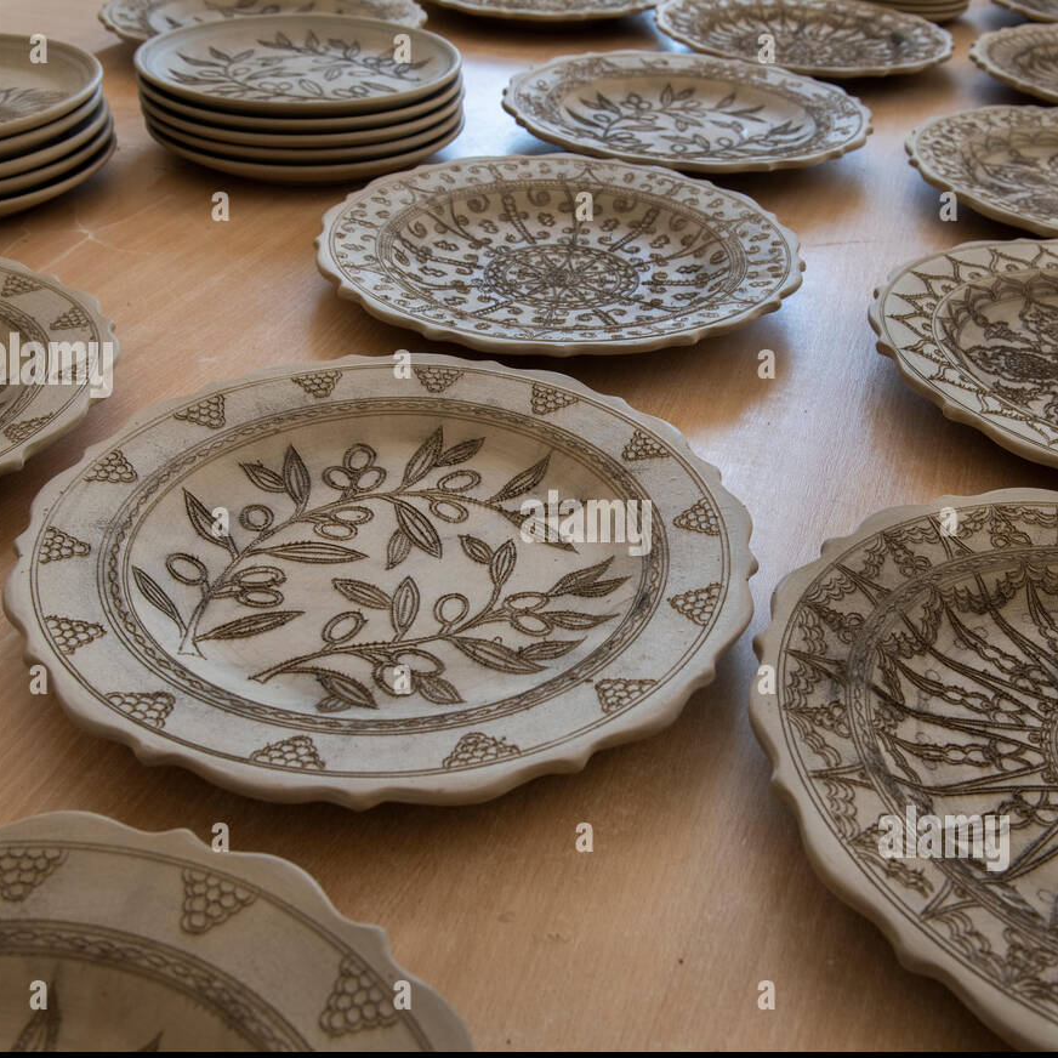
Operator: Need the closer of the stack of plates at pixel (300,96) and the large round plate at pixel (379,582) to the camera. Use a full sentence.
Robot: Looking at the stack of plates at pixel (300,96) and the large round plate at pixel (379,582), what sits nearer the lens is the large round plate.
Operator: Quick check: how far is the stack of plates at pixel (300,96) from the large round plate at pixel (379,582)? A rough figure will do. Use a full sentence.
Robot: Between the stack of plates at pixel (300,96) and the large round plate at pixel (379,582), the distance is 48cm.
